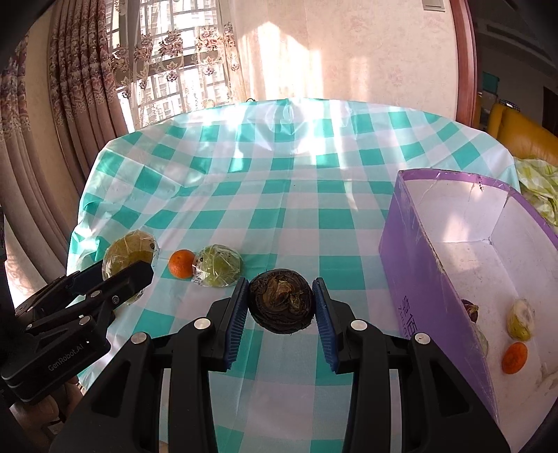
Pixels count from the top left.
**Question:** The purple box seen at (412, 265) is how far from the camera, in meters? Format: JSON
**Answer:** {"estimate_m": 0.159}

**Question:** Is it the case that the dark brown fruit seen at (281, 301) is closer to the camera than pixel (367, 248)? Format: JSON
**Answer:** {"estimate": true}

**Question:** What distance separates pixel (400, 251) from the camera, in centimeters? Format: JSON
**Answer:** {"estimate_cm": 19.4}

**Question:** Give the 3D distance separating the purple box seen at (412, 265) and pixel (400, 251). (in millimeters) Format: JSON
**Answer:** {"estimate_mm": 37}

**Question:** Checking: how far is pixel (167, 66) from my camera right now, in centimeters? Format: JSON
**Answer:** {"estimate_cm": 85.3}

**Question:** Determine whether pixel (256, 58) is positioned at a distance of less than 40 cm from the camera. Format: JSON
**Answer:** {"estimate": false}

